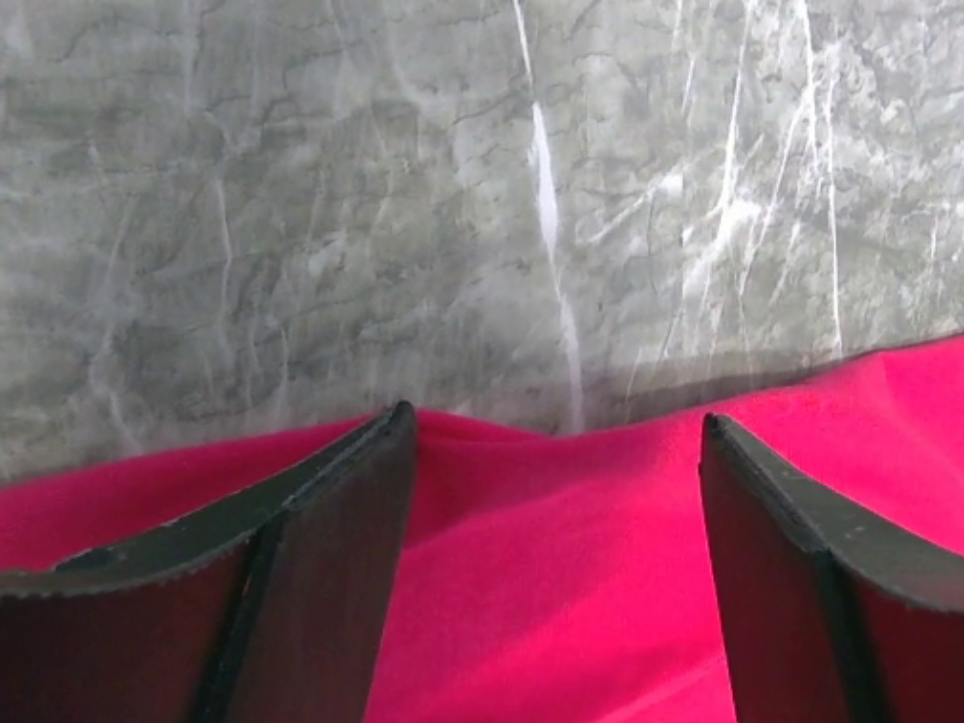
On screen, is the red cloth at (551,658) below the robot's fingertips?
yes
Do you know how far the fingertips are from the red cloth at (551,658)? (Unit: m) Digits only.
0.073
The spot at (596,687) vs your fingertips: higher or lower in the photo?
lower
